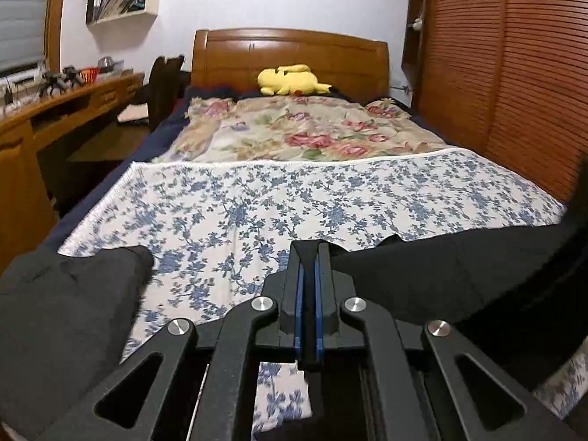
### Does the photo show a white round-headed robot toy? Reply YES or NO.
NO

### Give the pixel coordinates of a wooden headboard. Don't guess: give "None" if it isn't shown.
(290,52)

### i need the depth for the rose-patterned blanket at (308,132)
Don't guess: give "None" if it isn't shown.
1.12 m

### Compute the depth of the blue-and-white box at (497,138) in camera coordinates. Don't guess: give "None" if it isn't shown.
None

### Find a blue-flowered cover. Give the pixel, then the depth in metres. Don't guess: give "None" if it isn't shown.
(316,197), 0.63 m

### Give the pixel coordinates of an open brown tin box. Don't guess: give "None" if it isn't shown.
None

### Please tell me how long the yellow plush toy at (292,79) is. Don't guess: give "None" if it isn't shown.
0.37 m

